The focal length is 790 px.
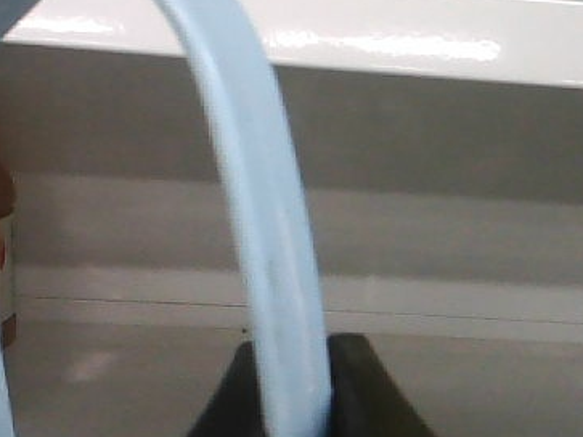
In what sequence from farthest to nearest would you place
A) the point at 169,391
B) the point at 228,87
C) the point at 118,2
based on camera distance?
the point at 169,391 → the point at 118,2 → the point at 228,87

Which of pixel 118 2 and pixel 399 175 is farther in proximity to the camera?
pixel 399 175

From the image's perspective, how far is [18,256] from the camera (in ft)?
2.033

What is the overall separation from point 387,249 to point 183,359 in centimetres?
18.6

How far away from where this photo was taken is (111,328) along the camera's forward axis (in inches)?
24.91

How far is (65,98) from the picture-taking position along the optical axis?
1.925 feet

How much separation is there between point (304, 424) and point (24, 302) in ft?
1.932

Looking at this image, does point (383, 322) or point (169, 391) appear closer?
point (169, 391)

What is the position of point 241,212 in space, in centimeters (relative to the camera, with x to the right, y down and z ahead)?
(-0.5, -0.1, 8.4)

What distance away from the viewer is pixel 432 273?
65.9 centimetres

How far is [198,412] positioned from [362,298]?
7.05 inches

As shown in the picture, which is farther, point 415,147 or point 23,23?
point 415,147

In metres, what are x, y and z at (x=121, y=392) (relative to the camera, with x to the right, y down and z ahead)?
(-0.117, 0.120, 0.549)

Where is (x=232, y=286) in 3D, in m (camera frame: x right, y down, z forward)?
(-0.049, 0.056, 0.653)

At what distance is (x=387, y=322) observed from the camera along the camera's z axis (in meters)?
0.670

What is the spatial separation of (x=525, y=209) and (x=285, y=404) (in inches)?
23.47

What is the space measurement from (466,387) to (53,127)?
1.212 feet

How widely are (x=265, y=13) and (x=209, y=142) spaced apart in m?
0.369

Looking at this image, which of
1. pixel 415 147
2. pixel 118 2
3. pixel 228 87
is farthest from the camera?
pixel 415 147

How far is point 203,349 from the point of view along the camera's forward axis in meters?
0.620

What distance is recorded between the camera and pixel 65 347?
1.961 feet

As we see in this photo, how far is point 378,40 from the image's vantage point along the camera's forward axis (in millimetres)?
250

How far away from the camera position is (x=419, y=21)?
0.251 m
